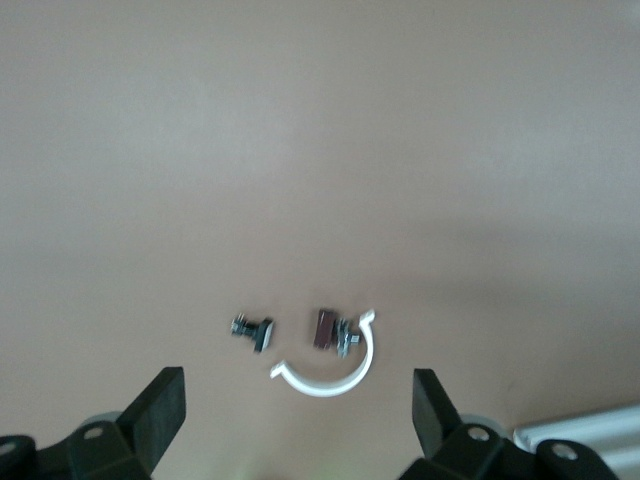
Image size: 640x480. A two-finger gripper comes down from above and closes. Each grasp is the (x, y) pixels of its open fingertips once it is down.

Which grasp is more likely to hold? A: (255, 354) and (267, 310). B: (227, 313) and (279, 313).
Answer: A

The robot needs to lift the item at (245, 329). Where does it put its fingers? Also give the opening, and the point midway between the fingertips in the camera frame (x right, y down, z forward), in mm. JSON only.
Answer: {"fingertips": [[227, 331], [278, 329]], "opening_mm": 86, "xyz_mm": [-117, 143, 643]}

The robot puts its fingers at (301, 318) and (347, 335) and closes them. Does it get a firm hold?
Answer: No

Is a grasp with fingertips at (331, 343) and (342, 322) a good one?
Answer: No

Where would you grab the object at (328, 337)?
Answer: [[328, 352], [345, 313]]

